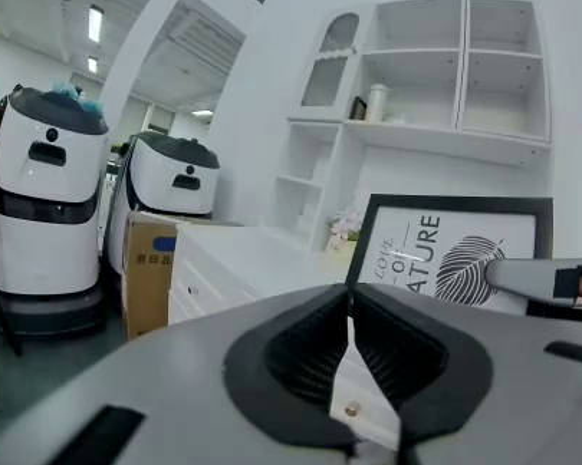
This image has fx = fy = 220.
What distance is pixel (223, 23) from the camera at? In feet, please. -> approximately 5.1 feet
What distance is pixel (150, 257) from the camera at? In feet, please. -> approximately 3.0 feet
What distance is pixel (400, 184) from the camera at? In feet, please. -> approximately 2.6 feet
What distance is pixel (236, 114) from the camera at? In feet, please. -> approximately 5.2 feet
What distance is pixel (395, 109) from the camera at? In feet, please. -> approximately 2.5 feet
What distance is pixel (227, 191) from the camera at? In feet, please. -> approximately 5.2 feet
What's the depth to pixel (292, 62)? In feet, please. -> approximately 3.9 feet
